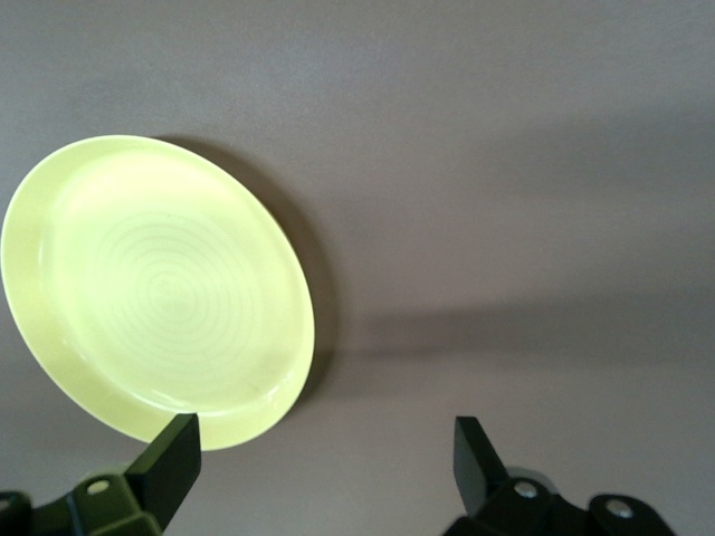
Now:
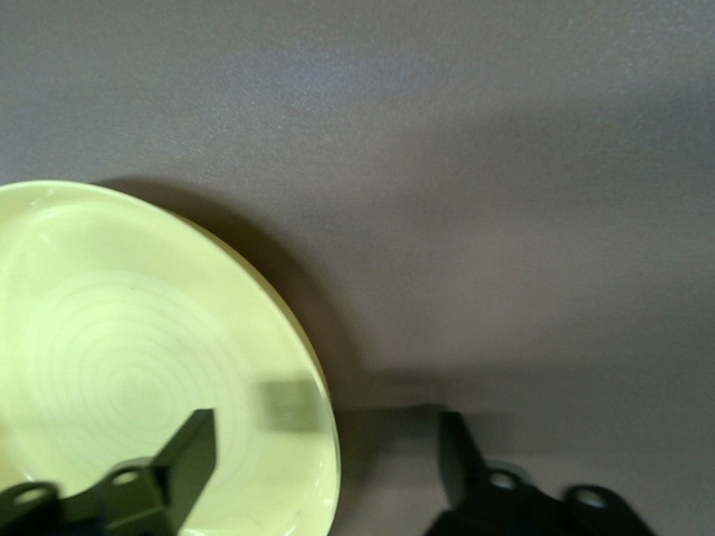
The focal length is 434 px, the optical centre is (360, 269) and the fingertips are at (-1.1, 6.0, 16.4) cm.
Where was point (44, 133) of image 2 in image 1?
[107, 103]
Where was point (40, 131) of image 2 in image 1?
[104, 102]
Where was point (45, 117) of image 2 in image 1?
[108, 92]
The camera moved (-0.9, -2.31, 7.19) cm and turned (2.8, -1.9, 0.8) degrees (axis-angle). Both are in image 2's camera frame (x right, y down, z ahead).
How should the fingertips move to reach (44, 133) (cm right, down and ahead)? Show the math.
Same point in image 1: (107, 103)
Lens distortion: small
With the camera's turn undone = (107, 103) rotated by (-2.8, 1.9, -0.8) degrees = (128, 133)
Disparity in x = 128 - 44 = 84 px
Pixels from centre = 128 - 360 = -232 px
Depth = (focal length * move right - pixels from centre * move ahead) / disparity = (434 * (-0.9) - (-232) * 7.19) / 84 = (-390.6 - (-1668.08)) / 84 = 1277.48 / 84 = 15.2 cm
Right of the camera = (x - centre x) * depth / focal length = (44 - 360) * 15.2 / 434 = -11.1 cm
Down from the camera = (y - centre y) * depth / focal length = (133 - 269) * 15.2 / 434 = -4.8 cm
From the fingertips = (right, down, depth) - fingertips = (-11.1, -4.8, 15.2) - (-1.1, 6.0, 16.4) = (-10.0, -10.8, -1.2) cm
Between the fingers? no
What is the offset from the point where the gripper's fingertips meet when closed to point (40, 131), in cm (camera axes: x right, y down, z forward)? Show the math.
Same point in image 1: (104, 102)
Lens distortion: small
With the camera's turn undone = (104, 102) rotated by (-2.8, 1.9, -0.8) degrees = (125, 132)
Disparity in x = 125 - 40 = 85 px
Pixels from centre = 125 - 360 = -235 px
Depth = (focal length * move right - pixels from centre * move ahead) / disparity = (434 * (-0.9) - (-235) * 7.19) / 85 = (-390.6 - (-1689.65)) / 85 = 1299.05 / 85 = 15.3 cm
Right of the camera ~ -11.4 cm
Down from the camera ~ -5.0 cm
From the fingertips = (right, down, depth) - fingertips = (-11.4, -5.0, 15.3) - (-1.1, 6.0, 16.4) = (-10.3, -11.0, -1.1) cm
Between the fingers? no
